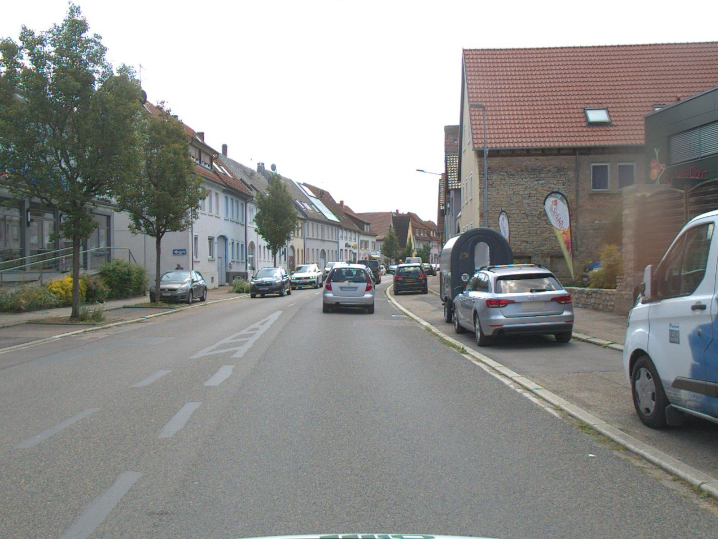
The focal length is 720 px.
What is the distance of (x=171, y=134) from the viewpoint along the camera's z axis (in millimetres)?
29328

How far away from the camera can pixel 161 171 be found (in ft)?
93.3

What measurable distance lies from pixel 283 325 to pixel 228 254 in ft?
114

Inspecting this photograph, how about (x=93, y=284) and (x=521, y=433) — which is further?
(x=93, y=284)

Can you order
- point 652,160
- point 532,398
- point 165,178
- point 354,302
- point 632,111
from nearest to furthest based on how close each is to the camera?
point 532,398 → point 354,302 → point 165,178 → point 652,160 → point 632,111

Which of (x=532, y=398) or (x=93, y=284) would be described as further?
(x=93, y=284)

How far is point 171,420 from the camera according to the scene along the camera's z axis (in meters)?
7.14

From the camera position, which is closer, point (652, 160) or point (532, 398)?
point (532, 398)

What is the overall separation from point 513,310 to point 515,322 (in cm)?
23

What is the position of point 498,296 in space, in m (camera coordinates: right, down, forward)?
(2.58, 0.47, 13.51)

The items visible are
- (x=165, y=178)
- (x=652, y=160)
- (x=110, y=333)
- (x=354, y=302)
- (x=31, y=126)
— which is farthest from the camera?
(x=652, y=160)

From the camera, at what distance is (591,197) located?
1470 inches

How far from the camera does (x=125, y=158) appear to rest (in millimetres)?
22399

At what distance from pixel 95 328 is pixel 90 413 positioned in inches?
506

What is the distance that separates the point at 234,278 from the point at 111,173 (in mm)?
24429

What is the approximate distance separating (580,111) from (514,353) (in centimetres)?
2911

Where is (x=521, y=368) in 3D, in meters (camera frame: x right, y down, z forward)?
(2.37, 1.38, 10.66)

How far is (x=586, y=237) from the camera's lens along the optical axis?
3632 centimetres

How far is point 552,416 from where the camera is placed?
751 cm

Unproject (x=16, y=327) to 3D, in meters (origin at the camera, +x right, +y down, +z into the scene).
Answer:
(-9.50, 1.52, 19.84)

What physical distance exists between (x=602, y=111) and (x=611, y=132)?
113cm

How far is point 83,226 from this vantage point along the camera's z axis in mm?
22446

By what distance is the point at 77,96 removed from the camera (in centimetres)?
2202
